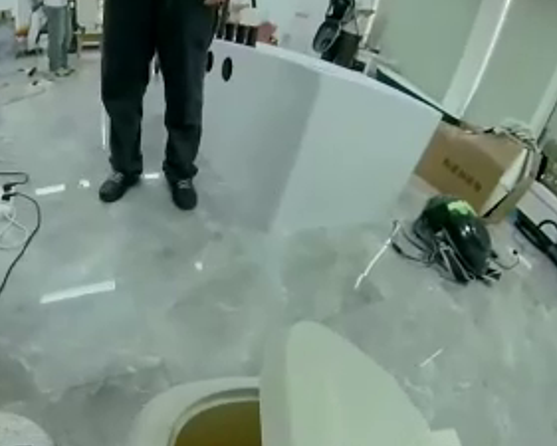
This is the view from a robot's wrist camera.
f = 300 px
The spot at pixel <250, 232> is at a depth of 1104 mm.
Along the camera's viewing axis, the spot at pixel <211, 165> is 1473 mm out.
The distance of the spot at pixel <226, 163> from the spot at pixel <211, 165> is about 148 mm.
